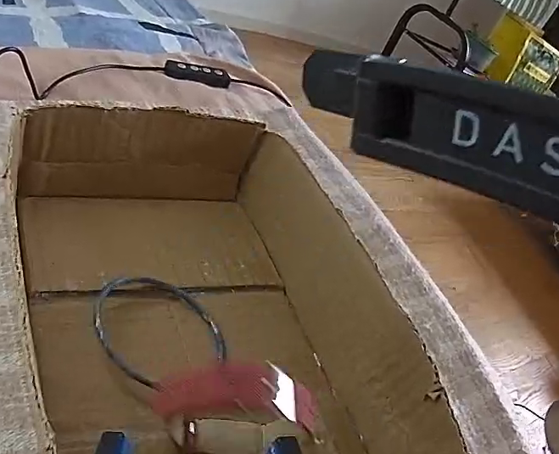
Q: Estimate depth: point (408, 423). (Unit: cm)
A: 23.9
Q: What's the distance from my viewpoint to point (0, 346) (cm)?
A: 21.6
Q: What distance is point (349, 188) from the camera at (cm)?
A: 44.8
